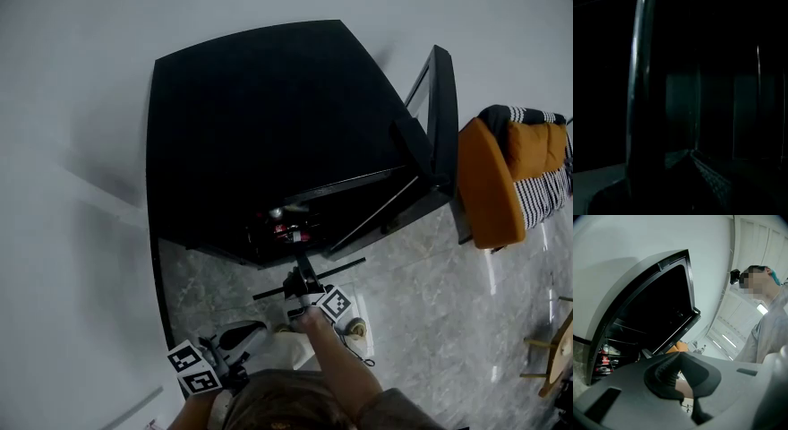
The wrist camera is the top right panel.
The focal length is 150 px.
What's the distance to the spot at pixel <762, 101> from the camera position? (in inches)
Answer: roughly 15 in
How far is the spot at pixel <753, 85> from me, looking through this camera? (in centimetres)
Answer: roughly 39 cm
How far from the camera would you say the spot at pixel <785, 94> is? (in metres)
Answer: roughly 0.37 m
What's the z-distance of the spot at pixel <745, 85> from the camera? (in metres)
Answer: roughly 0.39 m
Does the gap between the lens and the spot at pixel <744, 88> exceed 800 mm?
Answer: no
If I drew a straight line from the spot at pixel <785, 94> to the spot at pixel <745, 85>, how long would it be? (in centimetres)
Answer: roughly 11 cm
